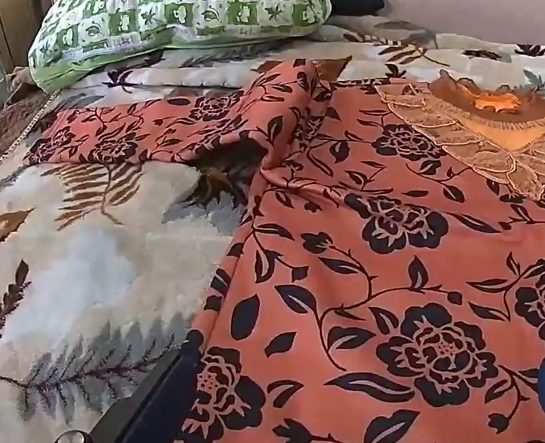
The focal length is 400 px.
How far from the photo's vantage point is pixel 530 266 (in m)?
0.263

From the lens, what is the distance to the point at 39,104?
23.84 inches

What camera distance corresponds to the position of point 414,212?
11.48 inches

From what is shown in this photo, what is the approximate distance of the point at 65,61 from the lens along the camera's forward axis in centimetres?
56.5

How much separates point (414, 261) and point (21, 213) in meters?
0.416

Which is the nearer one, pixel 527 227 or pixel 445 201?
pixel 527 227

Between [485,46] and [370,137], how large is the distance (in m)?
0.372

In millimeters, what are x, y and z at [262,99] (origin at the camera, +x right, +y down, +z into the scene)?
(-13, -121, 391)

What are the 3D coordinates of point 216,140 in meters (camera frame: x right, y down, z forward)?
(-0.053, -0.074, 0.362)

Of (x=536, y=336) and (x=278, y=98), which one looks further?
(x=278, y=98)

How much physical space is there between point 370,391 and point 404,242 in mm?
124

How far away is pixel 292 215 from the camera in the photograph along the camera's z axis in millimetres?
322

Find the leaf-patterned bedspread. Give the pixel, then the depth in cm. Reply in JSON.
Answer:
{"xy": [61, 261], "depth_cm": 32.3}

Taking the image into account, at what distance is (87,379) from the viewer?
0.244m

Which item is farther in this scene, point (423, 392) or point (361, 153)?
point (361, 153)

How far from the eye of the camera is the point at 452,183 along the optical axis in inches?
13.61

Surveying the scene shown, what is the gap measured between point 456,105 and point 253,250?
0.317 m

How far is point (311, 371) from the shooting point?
9.09 inches
